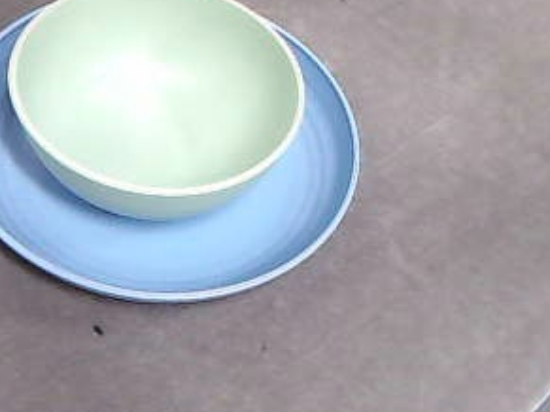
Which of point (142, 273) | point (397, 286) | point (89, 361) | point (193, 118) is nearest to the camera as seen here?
point (89, 361)

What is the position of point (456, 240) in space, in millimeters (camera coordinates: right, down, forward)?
(96, 18, 453)

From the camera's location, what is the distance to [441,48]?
54.0 centimetres

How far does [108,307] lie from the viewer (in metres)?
0.394

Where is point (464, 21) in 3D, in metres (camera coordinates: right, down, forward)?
(0.125, -0.122, 0.560)

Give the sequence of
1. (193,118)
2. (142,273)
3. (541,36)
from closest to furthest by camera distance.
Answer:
(142,273), (193,118), (541,36)

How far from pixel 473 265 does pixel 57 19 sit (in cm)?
24.5

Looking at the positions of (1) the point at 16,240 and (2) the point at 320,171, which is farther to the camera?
(2) the point at 320,171

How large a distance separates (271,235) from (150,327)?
74 mm

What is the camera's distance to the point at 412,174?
0.473m

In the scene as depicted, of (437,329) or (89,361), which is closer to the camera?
(89,361)

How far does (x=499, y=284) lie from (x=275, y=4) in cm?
22.4

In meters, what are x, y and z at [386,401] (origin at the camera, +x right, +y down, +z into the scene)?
(0.050, 0.088, 0.392)

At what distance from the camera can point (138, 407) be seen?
369mm

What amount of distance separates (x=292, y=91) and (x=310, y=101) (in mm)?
44

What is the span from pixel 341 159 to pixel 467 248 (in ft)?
0.267

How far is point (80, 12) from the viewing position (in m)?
0.435

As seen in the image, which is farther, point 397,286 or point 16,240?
point 397,286

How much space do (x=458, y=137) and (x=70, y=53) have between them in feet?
0.730

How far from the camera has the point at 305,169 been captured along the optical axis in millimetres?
454

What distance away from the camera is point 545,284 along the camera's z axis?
447mm

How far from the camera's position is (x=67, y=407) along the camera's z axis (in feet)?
1.193

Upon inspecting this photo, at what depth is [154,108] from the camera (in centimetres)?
46.6
